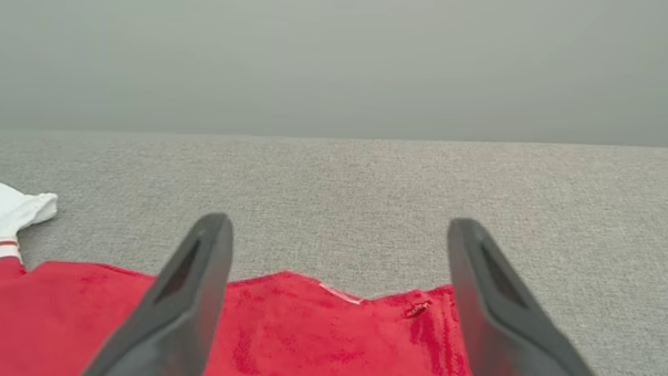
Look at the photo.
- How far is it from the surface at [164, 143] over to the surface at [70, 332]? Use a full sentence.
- The estimated distance from the surface at [70, 332] to the surface at [164, 143] is 21.3 cm.
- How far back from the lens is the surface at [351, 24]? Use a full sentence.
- The estimated depth of the surface at [351, 24] from the camera is 61.0 cm.
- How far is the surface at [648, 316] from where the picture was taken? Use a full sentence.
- The distance between the camera and the surface at [648, 316] comes out to 29.7 cm.
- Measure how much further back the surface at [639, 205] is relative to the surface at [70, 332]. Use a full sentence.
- Behind the surface at [70, 332], at a greater camera distance, sits the surface at [639, 205], by 10.4 cm.
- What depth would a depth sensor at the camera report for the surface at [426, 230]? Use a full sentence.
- The depth of the surface at [426, 230] is 35.3 cm.
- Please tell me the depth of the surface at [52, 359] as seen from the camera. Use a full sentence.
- The estimated depth of the surface at [52, 359] from the camera is 26.6 cm.
